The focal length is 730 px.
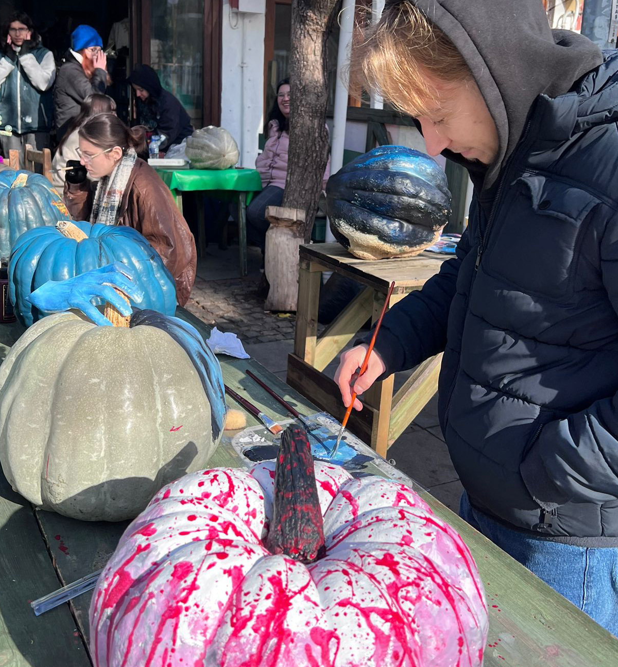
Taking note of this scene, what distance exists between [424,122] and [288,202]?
16.9 ft

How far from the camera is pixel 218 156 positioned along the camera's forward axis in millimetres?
7906

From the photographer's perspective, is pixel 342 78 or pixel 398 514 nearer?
pixel 398 514

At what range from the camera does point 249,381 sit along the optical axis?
2434 millimetres

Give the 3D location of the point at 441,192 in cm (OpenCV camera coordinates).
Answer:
(70, -75, 390)

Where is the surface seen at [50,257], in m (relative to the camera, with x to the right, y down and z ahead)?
(-0.91, -0.27, 2.59)

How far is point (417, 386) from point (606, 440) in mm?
2387

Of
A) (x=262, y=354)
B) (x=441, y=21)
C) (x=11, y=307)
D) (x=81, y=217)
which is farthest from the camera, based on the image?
(x=262, y=354)

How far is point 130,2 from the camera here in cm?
964

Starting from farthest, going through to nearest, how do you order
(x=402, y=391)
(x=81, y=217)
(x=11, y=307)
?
(x=81, y=217)
(x=402, y=391)
(x=11, y=307)

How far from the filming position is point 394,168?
12.7 feet

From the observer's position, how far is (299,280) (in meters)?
4.21

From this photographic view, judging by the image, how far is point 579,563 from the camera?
1.61 meters

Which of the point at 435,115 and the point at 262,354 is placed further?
the point at 262,354

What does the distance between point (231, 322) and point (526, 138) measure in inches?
198

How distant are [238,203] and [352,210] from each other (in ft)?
14.0

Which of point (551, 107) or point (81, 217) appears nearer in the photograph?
point (551, 107)

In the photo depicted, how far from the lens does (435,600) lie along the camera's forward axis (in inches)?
39.2

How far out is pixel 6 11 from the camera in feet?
41.2

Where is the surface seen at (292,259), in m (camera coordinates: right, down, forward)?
(-0.15, -0.64, 6.41)

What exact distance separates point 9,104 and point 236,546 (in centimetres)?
878

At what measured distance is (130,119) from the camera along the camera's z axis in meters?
10.00

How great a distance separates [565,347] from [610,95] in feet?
1.59
